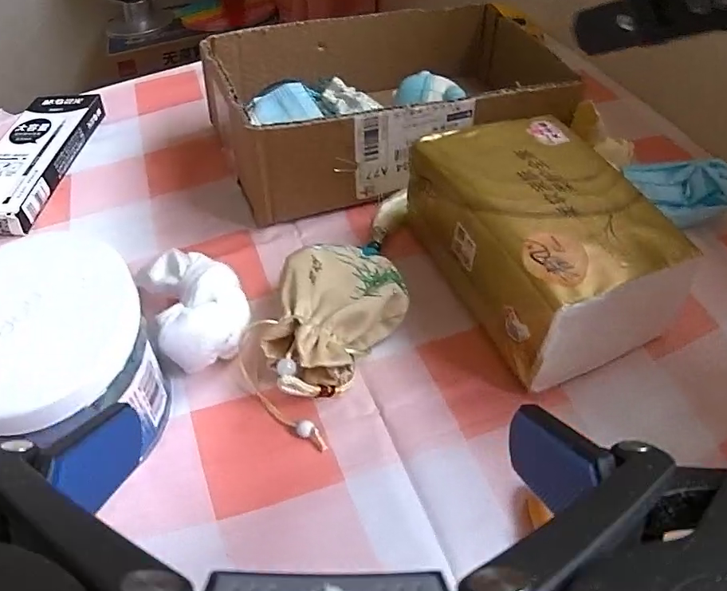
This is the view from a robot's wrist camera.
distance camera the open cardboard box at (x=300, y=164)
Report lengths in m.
About 0.315m.
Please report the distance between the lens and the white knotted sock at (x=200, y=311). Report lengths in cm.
About 25.3cm.
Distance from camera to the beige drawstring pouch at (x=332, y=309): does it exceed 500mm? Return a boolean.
False
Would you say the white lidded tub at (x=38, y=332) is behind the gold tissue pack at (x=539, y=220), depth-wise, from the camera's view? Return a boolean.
False
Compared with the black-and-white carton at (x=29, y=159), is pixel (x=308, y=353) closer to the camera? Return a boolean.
True
